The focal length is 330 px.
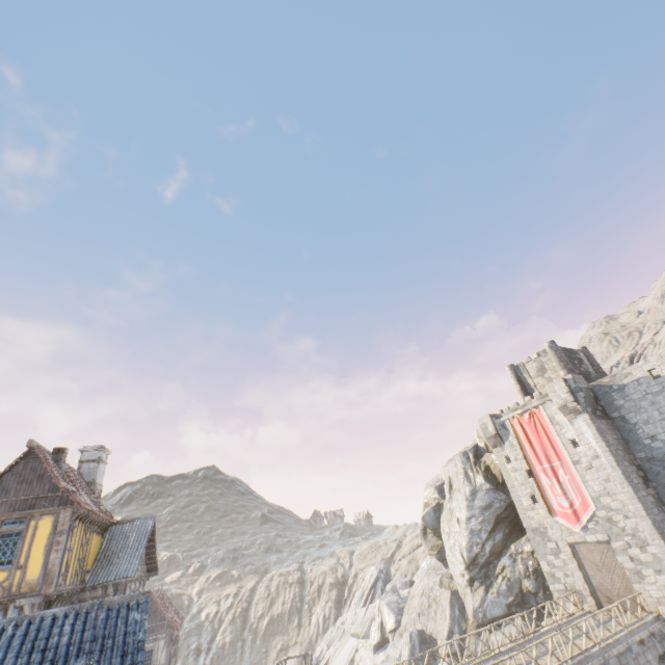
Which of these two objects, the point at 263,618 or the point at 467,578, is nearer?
the point at 467,578

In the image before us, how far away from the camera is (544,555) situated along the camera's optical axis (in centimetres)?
2611

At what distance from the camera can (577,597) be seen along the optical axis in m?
23.9

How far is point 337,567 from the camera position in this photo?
216 ft

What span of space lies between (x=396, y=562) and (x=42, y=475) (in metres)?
63.5

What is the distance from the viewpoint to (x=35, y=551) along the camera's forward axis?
13.8 metres

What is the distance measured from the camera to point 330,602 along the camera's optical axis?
2152 inches

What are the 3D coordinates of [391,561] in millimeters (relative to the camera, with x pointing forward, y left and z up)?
(63875, -11278, -44014)

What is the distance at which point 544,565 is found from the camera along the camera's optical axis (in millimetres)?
25969

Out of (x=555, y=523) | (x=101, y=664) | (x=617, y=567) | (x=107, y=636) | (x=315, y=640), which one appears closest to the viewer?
(x=101, y=664)

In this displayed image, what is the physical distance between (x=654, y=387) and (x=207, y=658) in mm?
63226

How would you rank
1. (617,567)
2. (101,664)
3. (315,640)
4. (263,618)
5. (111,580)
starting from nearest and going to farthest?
1. (101,664)
2. (111,580)
3. (617,567)
4. (315,640)
5. (263,618)

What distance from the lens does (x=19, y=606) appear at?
45.5ft

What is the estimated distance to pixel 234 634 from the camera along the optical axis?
5122 centimetres

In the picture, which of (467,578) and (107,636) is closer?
(107,636)

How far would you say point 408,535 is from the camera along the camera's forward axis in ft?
245

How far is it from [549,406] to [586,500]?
6.85 m

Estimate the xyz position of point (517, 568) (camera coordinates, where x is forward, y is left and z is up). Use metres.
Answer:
(28.62, -15.97, -20.35)

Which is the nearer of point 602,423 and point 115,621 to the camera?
point 115,621

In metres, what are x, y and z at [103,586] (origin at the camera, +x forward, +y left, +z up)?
(16.77, 11.55, -12.81)

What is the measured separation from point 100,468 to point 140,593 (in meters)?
18.4

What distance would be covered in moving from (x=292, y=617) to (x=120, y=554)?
49.3 metres

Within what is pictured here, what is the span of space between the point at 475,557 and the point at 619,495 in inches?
569
